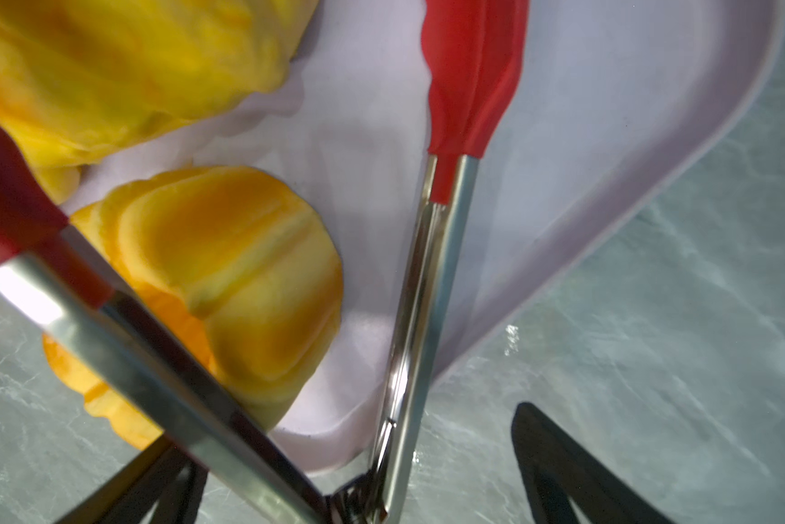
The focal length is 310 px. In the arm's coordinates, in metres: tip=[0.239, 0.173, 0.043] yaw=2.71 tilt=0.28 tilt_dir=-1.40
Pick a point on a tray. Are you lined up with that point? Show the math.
Tray: at (650, 57)
Where the gripper would land: (378, 358)
Gap right in the picture ≈ 0.079 m
Gap up in the picture ≈ 0.101 m
Picture right, in the arm's axes = (cos(yaw), sin(yaw)) = (cos(2.71), sin(2.71)) = (-0.908, 0.418)
Picture up, in the arm's axes = (-sin(yaw), cos(yaw)) = (-0.418, -0.908)
Move = gap right * picture right + gap up * picture up = 0.079 * (-0.908, 0.418) + 0.101 * (-0.418, -0.908) = (-0.114, -0.059) m
New position = tip + move = (0.239, 0.173) + (-0.114, -0.059) = (0.125, 0.114) m
Length of the move = sqrt((-0.114)^2 + (-0.059)^2) = 0.128 m
Lined up (within 0.02 m)? 0.128 >= 0.02, so no
